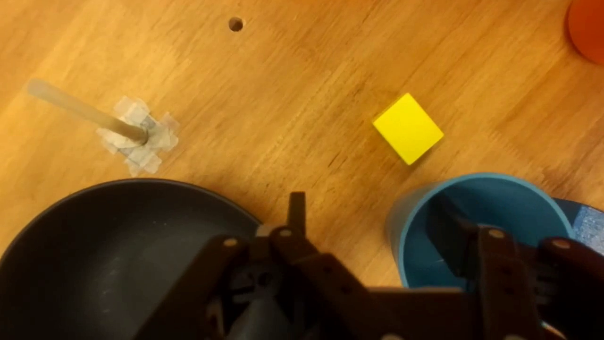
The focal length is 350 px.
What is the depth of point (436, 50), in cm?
23.2
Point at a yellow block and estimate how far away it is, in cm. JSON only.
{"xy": [409, 131], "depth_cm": 20.7}
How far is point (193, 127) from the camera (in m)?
0.236
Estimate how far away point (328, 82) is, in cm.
23.3
